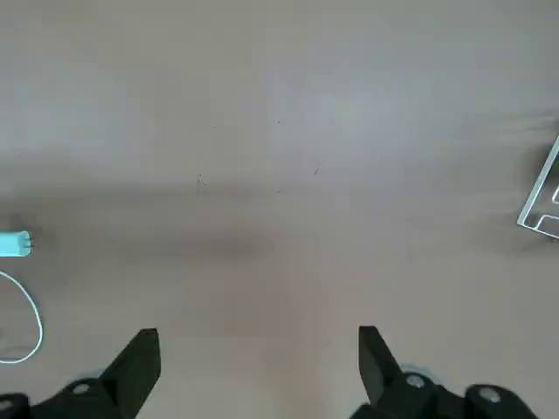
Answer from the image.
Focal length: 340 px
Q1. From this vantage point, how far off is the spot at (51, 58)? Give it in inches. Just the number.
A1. 21.0

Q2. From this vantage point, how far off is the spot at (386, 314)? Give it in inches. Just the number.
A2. 23.6

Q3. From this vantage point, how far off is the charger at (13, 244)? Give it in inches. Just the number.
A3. 22.2

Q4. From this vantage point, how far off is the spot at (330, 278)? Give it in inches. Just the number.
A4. 23.2

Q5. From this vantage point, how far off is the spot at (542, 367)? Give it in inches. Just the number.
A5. 24.0

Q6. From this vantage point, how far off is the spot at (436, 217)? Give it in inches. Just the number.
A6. 22.2

